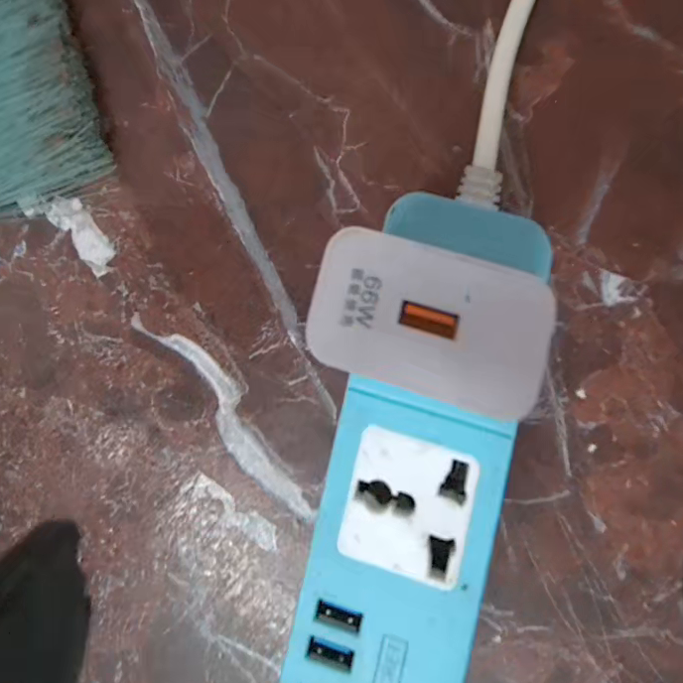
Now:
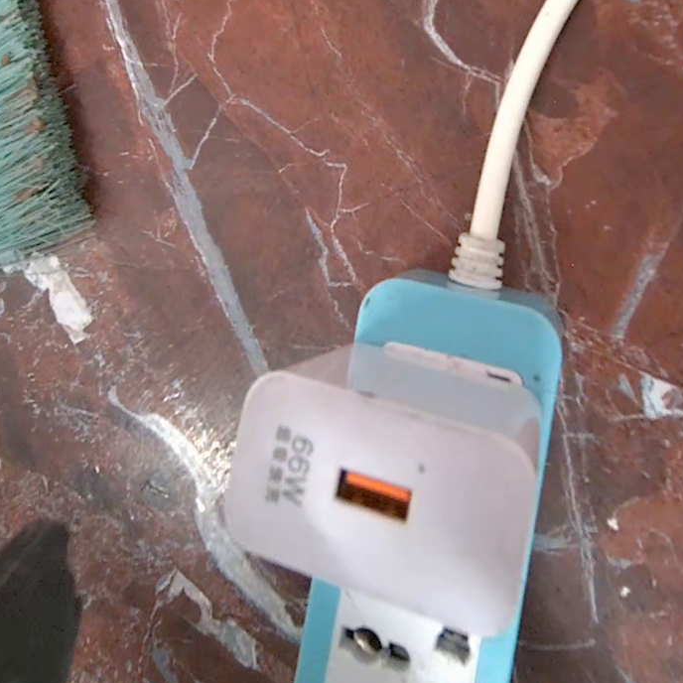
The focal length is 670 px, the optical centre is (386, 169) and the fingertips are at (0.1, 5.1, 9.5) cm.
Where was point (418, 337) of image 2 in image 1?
[434, 238]
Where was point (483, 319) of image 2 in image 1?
[486, 224]
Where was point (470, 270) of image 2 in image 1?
[472, 189]
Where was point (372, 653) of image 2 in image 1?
[382, 504]
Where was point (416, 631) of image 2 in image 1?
[423, 478]
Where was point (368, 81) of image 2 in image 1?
[367, 38]
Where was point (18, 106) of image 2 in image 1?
[45, 61]
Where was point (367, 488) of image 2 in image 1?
[422, 316]
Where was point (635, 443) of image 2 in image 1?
[597, 326]
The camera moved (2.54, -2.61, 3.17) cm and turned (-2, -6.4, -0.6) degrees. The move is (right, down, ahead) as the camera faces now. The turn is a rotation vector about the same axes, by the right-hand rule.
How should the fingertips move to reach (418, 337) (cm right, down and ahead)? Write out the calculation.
In image 1: (434, 238)
Lens distortion: small
Without the rotation = (434, 238) rotated by (2, 6.4, 0.6) degrees = (509, 216)
Disparity in y = 216 − 337 = -121 px
Pixels from centre = 216 − 169 = 47 px
Depth = (focal length × move down − pixels from centre × move ahead) / disparity = (670 × (-2.61) − 47 × 3.17) / (-121) = (-1748.7 − 148.99) / (-121) = -1897.69 / (-121) = 15.7 cm
Right of the camera ≈ 0.8 cm
Down from the camera ≈ 3.7 cm
From the fingertips = (right, down, depth) − fingertips = (0.8, 3.7, 15.7) − (0.1, 5.1, 9.5) = (0.7, -1.4, 6.2) cm
Would the fingertips close on that exact spot? no
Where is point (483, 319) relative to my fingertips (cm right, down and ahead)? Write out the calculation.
In image 1: (486, 224)
Lens distortion: small
Without the rotation = (486, 224) rotated by (2, 6.4, 0.6) degrees = (563, 203)
Disparity in y = 203 − 319 = -116 px
Pixels from centre = 203 − 169 = 34 px
Depth = (focal length × move down − pixels from centre × move ahead) / disparity = (670 × (-2.61) − 34 × 3.17) / (-116) = (-1748.7 − 107.78) / (-116) = -1856.48 / (-116) = 16.0 cm
Right of the camera ≈ 2.3 cm
Down from the camera ≈ 3.3 cm
From the fingertips = (right, down, depth) − fingertips = (2.3, 3.3, 16.0) − (0.1, 5.1, 9.5) = (2.2, -1.8, 6.5) cm
Would the fingertips close on that exact spot? no
